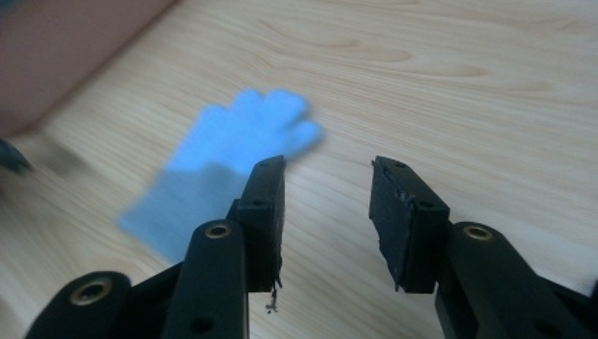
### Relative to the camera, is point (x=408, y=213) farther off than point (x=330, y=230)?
no

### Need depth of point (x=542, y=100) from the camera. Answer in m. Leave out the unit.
0.181

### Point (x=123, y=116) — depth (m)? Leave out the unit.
0.246

